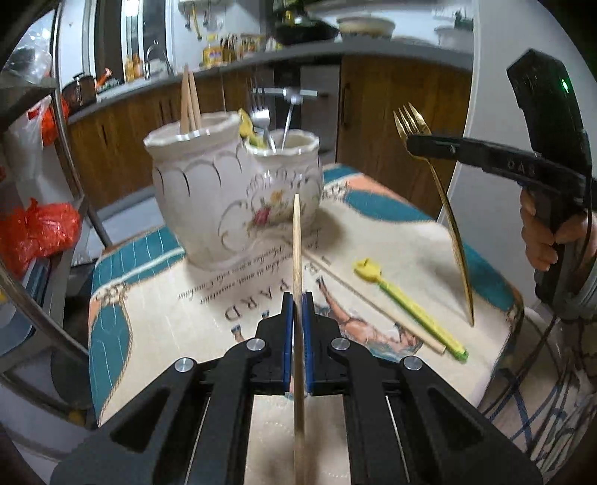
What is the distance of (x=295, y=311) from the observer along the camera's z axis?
0.119 metres

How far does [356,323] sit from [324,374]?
11.3 centimetres

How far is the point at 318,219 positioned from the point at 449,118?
41.8cm

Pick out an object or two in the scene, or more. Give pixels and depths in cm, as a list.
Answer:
- yellow-green plastic utensil [414, 306]: 17.3 cm
- silver fork [261, 119]: 23.7 cm
- wooden chopstick [297, 239]: 15.6 cm
- single chopstick [373, 302]: 18.6 cm

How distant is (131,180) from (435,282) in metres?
1.656

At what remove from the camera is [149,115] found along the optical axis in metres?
1.044

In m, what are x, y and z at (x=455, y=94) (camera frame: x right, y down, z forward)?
(0.351, -0.329, 0.326)

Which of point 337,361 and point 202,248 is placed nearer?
point 337,361

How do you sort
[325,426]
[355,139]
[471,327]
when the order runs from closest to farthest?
[325,426]
[471,327]
[355,139]

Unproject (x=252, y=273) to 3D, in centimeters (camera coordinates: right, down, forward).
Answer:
(-4.0, 2.7, 21.4)

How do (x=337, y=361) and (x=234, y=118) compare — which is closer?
(x=337, y=361)

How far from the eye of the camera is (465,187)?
33.9 cm

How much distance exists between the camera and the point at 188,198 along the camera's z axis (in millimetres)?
154

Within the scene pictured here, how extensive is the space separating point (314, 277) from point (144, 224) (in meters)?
1.322

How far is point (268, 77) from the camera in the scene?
0.820m

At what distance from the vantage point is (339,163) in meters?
0.749

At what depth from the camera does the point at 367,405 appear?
0.050 m

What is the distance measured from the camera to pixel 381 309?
181mm
